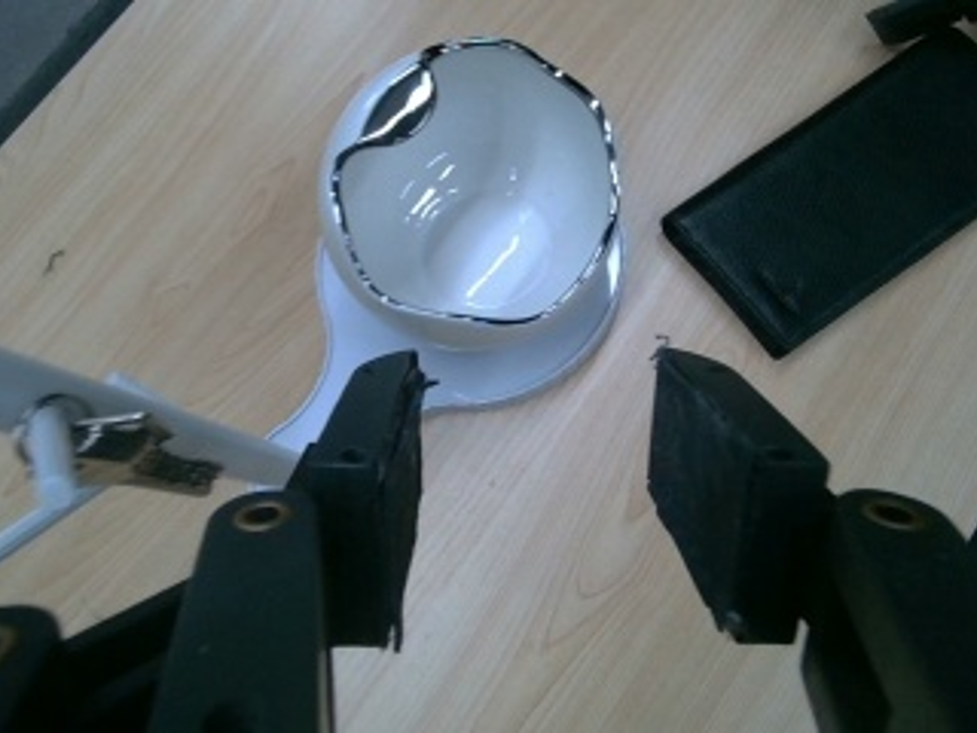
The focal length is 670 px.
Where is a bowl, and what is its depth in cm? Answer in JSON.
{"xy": [468, 193], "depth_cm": 35.9}
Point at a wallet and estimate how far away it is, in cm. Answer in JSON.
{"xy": [886, 172], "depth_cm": 33.4}
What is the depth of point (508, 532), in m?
0.326
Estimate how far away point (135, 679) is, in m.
0.064
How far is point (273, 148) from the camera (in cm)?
40.9
